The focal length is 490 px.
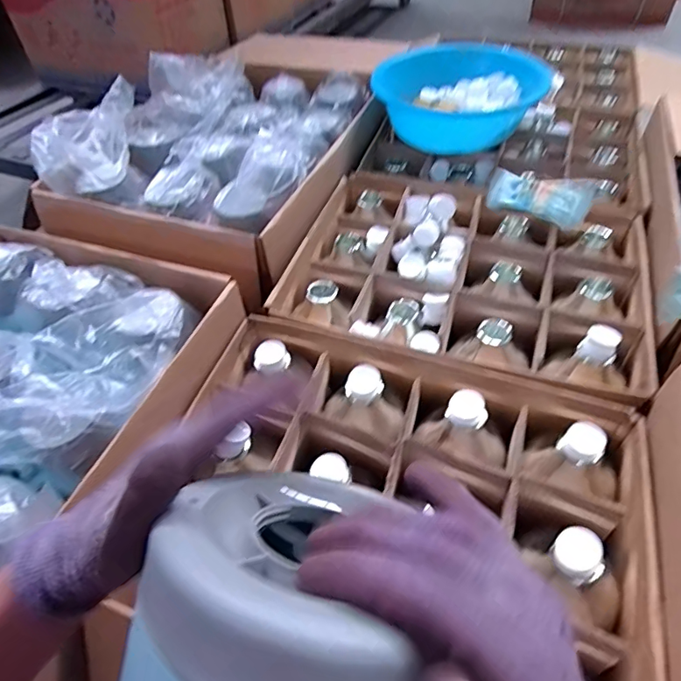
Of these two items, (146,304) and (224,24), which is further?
(224,24)

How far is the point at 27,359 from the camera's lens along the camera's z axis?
68.9 centimetres

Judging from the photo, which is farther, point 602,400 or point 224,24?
point 224,24

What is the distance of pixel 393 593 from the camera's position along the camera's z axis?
0.167m

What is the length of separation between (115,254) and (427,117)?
0.787 metres

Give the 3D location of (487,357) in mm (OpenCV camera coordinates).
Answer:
(231, 27, 775)

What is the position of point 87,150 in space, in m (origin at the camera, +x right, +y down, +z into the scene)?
(-0.533, -0.401, 1.040)

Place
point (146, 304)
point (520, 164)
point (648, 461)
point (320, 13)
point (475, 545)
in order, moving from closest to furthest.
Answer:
point (475, 545) → point (648, 461) → point (146, 304) → point (520, 164) → point (320, 13)

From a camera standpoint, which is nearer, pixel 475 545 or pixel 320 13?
pixel 475 545

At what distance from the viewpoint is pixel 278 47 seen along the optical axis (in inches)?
49.75

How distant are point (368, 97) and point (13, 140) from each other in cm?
122.7

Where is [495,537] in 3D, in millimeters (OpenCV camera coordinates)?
(65, 83, 207)

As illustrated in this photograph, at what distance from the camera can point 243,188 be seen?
881 mm

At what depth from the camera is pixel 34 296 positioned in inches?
30.67

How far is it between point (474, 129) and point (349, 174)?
0.311m

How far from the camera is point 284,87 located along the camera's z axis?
119.6 cm

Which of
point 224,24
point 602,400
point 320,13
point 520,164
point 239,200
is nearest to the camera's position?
point 602,400

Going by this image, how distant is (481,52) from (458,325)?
0.721m

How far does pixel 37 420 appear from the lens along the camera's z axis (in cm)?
62.1

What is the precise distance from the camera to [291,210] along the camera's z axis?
904 mm

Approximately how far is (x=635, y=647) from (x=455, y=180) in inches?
34.69

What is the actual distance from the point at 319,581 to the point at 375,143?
111.8 centimetres

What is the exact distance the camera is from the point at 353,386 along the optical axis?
69.7 cm
